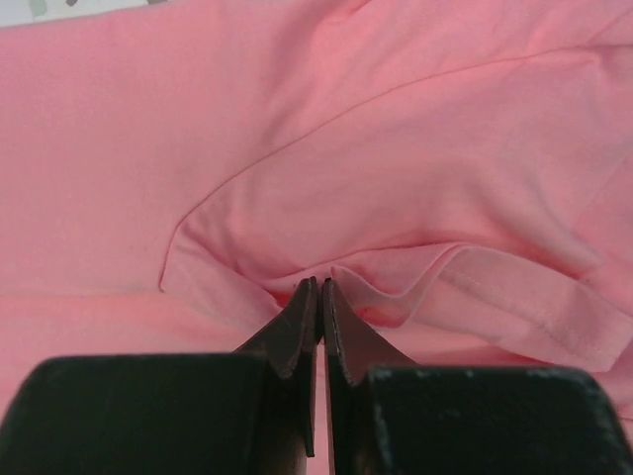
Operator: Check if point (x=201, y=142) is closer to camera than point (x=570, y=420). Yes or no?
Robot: No
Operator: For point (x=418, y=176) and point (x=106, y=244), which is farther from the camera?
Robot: point (x=106, y=244)
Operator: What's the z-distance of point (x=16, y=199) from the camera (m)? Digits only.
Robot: 0.168
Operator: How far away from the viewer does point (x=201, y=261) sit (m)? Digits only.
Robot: 0.160
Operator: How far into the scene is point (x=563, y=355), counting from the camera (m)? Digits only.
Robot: 0.154
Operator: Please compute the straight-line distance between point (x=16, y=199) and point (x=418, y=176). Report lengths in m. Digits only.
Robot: 0.171
